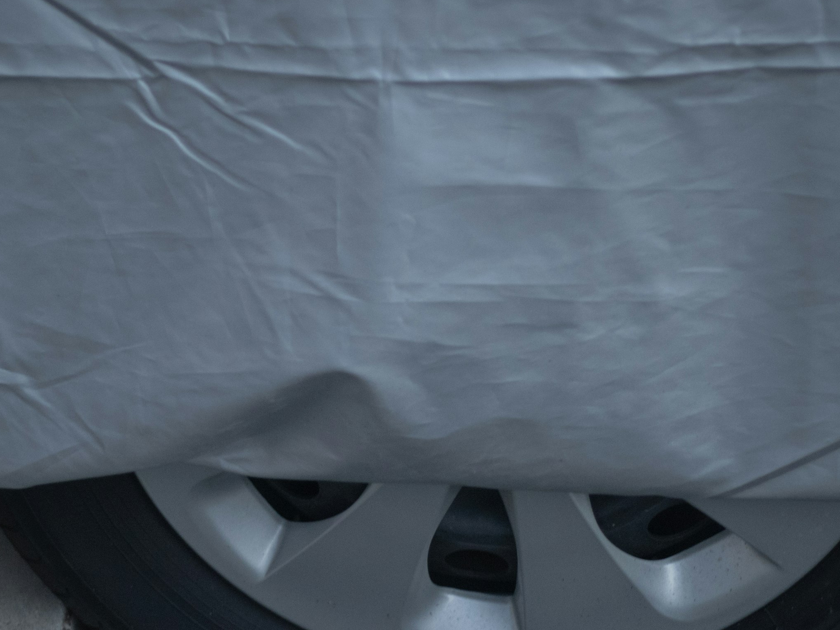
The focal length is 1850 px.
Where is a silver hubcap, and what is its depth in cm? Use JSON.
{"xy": [481, 628], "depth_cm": 90.0}
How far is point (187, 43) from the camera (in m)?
0.714
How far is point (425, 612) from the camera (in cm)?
89.7
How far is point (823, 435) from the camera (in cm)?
77.7
